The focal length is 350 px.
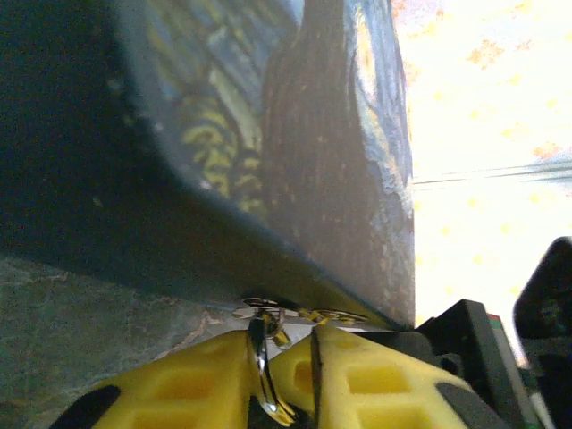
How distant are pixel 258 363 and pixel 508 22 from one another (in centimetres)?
63.7

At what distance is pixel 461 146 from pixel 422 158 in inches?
3.49

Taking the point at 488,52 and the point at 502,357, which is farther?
the point at 488,52

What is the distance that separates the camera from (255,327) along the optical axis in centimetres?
8.7

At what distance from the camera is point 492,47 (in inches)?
21.84

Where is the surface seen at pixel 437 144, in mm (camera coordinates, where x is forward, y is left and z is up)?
(774, -345, 157)

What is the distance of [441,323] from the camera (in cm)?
13.8

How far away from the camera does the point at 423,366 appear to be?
0.226ft

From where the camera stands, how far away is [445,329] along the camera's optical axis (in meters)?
0.135

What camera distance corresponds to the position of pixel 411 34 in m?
0.552

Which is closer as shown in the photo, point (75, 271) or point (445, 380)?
point (445, 380)

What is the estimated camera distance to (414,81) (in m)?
0.633

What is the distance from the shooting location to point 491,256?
76.9cm

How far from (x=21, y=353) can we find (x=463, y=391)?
95 millimetres

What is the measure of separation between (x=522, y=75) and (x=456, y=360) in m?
0.650

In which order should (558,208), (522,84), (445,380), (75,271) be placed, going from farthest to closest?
(558,208)
(522,84)
(75,271)
(445,380)

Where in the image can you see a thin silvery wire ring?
(262, 365)

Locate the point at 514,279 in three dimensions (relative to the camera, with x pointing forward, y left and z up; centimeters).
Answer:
(73.1, -48.8, -13.4)
